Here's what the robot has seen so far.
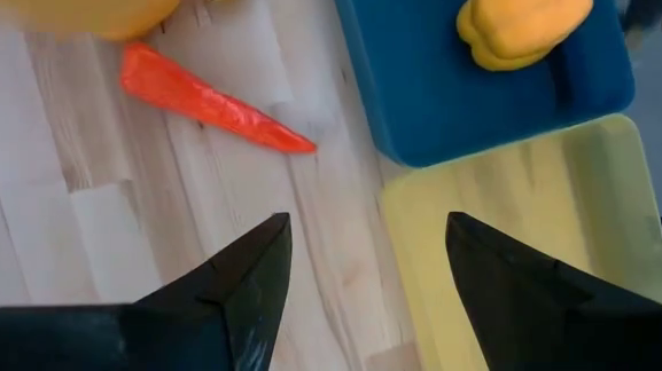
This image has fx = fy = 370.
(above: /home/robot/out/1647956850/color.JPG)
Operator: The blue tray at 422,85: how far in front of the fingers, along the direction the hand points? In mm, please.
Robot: Close to 217 millimetres.
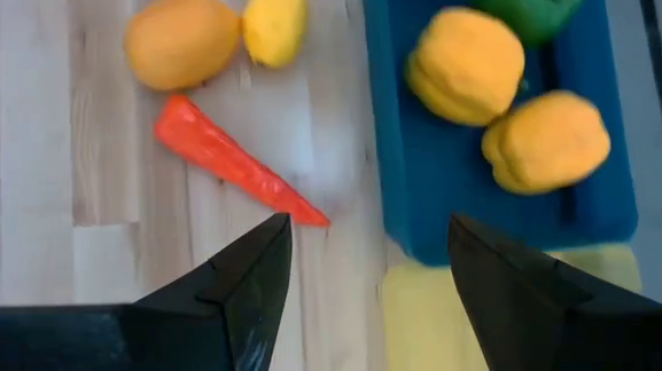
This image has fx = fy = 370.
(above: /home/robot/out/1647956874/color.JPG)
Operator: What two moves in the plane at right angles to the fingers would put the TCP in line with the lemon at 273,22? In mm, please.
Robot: Translate 55 millimetres to the left and 61 millimetres up.
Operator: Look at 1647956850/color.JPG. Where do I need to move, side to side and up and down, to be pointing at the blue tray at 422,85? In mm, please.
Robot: 60 millimetres to the right and 13 millimetres up should do it.
